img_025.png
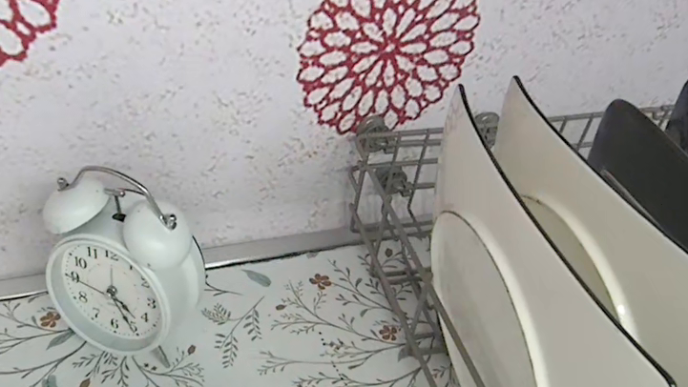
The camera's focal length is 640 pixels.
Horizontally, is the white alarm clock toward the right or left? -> Left.
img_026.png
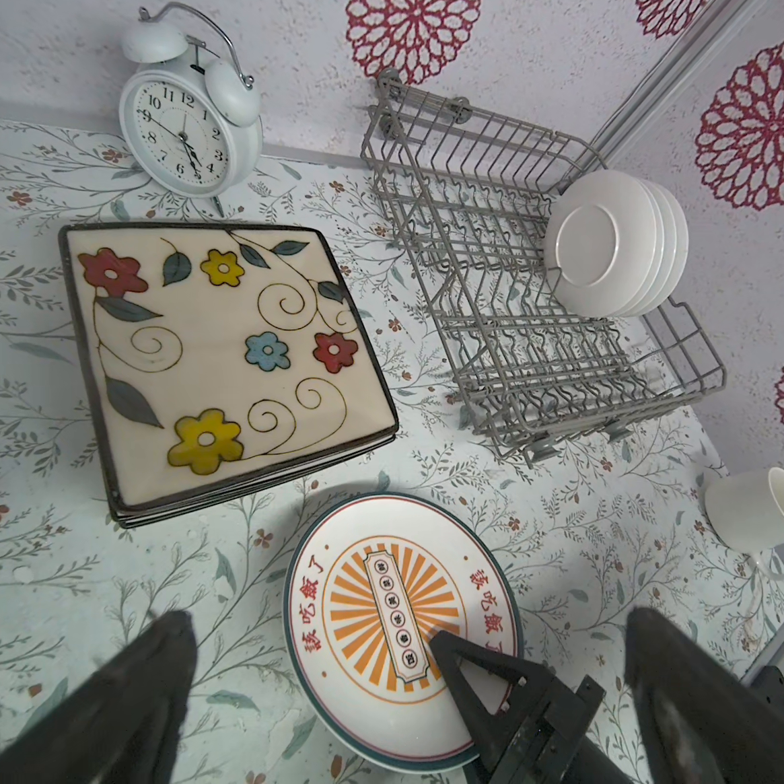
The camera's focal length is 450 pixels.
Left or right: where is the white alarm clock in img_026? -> Left.
